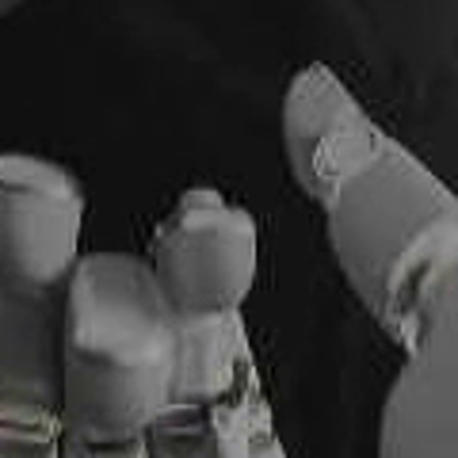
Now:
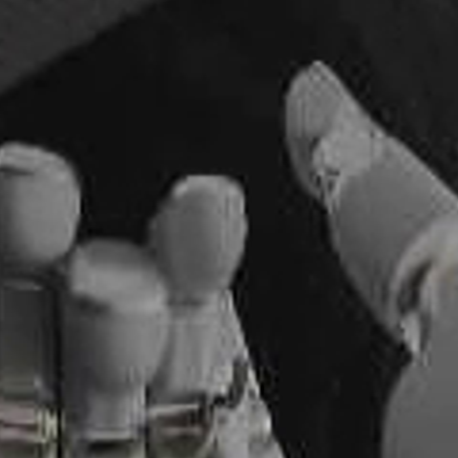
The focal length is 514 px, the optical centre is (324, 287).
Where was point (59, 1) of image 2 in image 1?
out of view
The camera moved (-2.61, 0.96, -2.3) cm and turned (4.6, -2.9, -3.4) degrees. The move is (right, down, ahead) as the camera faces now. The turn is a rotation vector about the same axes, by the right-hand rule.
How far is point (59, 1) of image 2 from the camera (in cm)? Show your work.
Match in image 1: out of view, so can't triangulate
Depth by eye ≈ 25.0 cm
